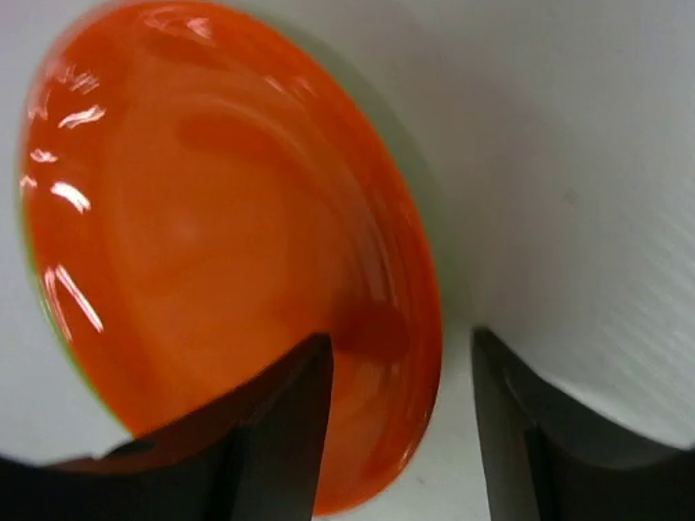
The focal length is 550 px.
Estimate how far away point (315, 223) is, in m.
0.151
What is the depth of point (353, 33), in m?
0.139
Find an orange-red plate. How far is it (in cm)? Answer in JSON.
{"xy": [213, 239], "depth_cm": 16.7}
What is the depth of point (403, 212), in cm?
13.8
